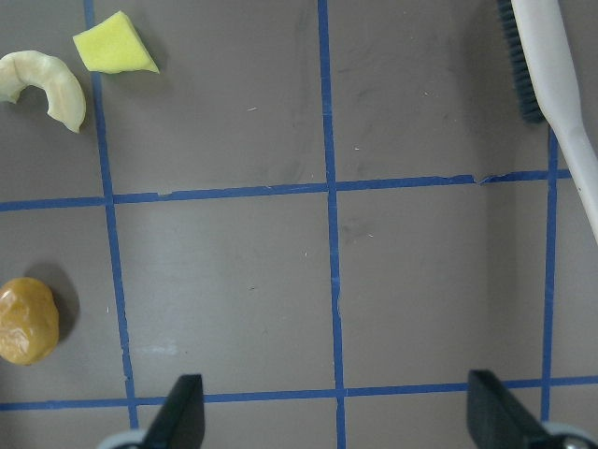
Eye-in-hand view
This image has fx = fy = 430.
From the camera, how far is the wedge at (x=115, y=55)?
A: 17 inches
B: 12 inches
A
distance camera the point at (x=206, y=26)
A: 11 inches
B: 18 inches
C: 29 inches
B
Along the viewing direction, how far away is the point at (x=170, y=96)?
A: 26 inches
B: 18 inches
B
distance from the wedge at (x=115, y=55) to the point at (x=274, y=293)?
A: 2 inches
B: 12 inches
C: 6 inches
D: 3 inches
B
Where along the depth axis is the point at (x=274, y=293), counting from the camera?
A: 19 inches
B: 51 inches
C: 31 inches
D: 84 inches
A
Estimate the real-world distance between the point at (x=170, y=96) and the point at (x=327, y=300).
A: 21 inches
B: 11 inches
B
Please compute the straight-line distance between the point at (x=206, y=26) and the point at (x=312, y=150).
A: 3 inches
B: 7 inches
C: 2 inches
B
